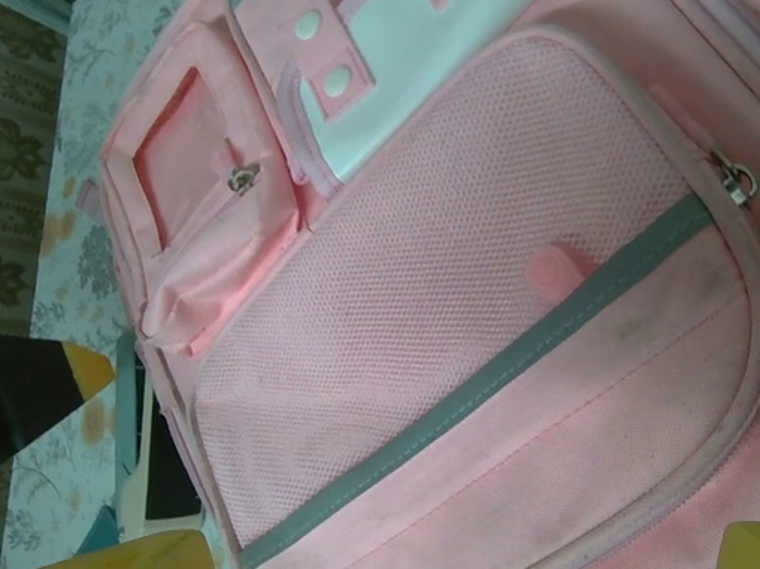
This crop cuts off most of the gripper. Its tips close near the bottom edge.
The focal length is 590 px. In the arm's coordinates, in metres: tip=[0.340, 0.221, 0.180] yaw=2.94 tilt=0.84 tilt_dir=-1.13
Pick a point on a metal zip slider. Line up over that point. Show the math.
Metal zip slider: at (741, 182)
Spot straight below the gripper: (609, 514)
Error right in the picture ~ 0.039 m
Error up in the picture ~ 0.082 m
Picture right, in the arm's axes = (cos(yaw), sin(yaw)) = (cos(2.94), sin(2.94)) = (-0.980, 0.200)
Picture up, in the arm's axes = (-sin(yaw), cos(yaw)) = (-0.200, -0.980)
Move = error right * picture right + error up * picture up = 0.039 * (-0.980, 0.200) + 0.082 * (-0.200, -0.980) = (-0.055, -0.073) m
Goal = tip + move = (0.340, 0.221) + (-0.055, -0.073) = (0.285, 0.148) m
Length of the move = sqrt((-0.055)**2 + (-0.073)**2) = 0.091 m
Lined up before the move (within 0.02 m)? 0.091 >= 0.02, so no
